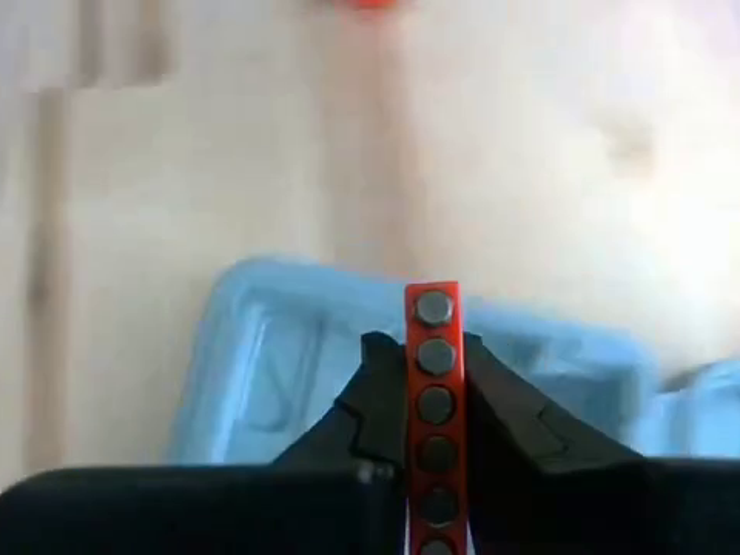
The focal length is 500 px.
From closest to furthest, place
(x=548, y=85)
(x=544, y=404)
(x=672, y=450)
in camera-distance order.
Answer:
(x=544, y=404), (x=672, y=450), (x=548, y=85)

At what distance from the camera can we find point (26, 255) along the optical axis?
5.78 inches

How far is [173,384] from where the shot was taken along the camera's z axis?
14.4cm

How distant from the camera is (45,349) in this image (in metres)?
0.142

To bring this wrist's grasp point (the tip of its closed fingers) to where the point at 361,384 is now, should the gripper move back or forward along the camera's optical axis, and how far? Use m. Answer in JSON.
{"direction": "back", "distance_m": 0.029}

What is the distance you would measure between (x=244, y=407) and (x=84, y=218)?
74 millimetres

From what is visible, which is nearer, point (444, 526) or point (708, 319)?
point (444, 526)

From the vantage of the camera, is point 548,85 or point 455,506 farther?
point 548,85

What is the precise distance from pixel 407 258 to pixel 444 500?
8.7cm

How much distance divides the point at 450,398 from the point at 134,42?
153 millimetres

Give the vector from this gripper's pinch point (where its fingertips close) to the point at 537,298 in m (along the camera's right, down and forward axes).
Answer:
(0.040, -0.012, 0.049)

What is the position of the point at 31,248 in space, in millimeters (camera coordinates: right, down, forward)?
(-99, -8, 147)

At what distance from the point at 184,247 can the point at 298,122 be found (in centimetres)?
5.3

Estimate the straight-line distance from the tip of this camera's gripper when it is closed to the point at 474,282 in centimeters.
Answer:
5.5

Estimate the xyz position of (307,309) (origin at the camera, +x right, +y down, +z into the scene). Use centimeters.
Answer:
(-1.8, 0.9, 14.9)

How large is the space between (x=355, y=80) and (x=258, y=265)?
0.070 metres

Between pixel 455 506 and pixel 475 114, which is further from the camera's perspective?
pixel 475 114

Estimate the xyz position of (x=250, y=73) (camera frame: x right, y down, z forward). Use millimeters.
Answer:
(-39, -67, 164)

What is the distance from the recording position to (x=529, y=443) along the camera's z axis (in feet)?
0.203

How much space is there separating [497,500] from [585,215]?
0.122 metres

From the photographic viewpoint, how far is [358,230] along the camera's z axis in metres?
0.157

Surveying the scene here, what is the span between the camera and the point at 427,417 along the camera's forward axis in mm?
81

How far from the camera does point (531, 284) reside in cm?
15.9

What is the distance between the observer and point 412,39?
0.563 feet

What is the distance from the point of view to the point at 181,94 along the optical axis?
0.160 m

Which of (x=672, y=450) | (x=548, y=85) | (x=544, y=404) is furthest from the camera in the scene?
(x=548, y=85)

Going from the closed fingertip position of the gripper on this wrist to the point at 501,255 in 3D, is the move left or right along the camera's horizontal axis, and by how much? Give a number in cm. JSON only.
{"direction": "right", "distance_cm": 2.9}
